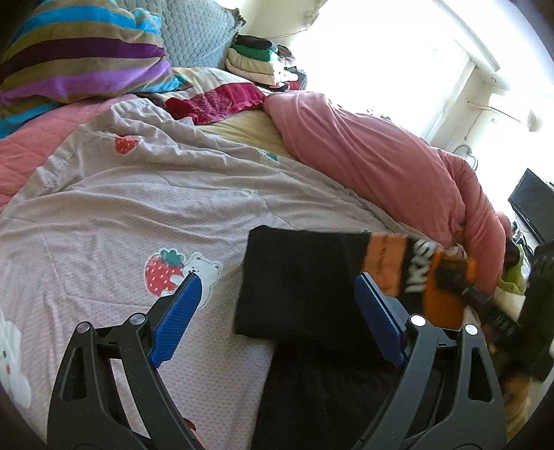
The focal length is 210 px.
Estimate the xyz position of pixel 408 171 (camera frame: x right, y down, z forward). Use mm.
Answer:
(375, -141, 511)

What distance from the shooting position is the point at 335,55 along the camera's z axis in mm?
1987

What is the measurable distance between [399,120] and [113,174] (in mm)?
3210

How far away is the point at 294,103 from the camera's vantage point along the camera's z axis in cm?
64.5

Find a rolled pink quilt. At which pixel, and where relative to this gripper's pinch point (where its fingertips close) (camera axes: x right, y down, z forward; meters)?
[381,159], offset (0.290, -0.204, 0.393)

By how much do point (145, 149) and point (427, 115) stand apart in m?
3.326

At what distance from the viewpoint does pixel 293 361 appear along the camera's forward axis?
194 millimetres

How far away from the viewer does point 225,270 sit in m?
0.272

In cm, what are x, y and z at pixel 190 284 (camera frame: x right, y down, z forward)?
(-4.4, 3.3, 10.0)

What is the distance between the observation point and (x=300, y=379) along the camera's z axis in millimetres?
181

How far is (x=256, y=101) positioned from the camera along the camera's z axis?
86.6 centimetres

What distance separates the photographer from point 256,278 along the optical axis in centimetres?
24.0

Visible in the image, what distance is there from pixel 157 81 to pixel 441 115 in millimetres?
3344

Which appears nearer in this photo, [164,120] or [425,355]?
[425,355]

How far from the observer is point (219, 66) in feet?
4.338

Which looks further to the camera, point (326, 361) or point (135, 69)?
point (135, 69)

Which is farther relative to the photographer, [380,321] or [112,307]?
[112,307]

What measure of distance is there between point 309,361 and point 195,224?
24.3 cm
